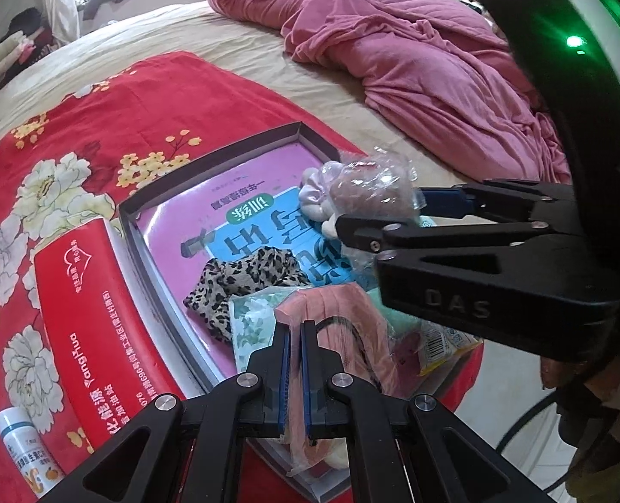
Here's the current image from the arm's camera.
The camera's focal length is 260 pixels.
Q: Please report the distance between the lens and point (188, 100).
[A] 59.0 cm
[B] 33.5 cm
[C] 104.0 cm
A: B
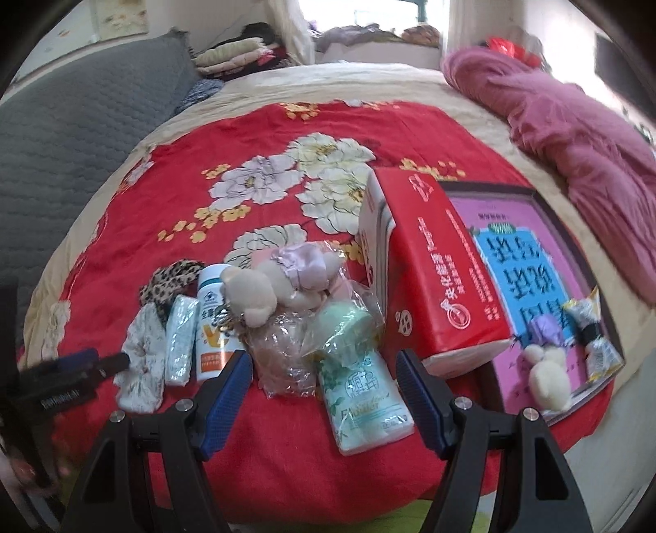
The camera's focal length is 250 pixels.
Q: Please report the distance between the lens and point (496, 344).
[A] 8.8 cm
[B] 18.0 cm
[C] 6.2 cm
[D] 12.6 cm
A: D
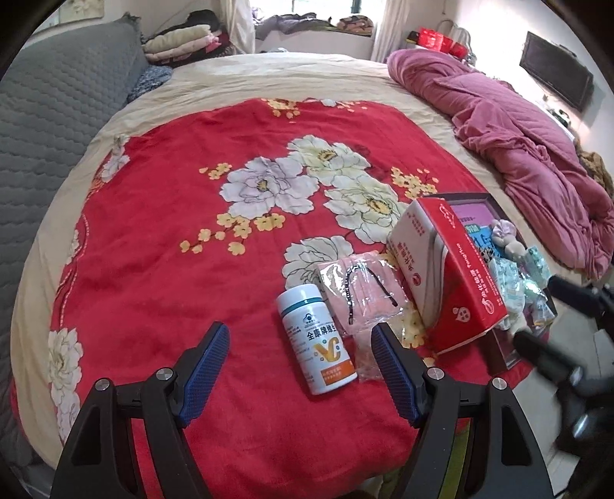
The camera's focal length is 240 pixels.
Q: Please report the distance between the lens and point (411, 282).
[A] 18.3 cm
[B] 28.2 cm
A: B
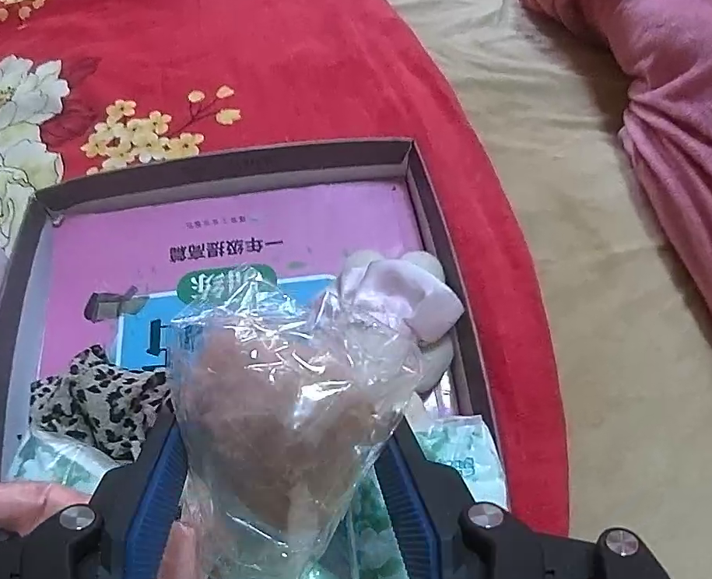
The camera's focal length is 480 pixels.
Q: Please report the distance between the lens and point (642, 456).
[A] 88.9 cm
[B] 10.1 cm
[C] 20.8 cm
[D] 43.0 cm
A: C
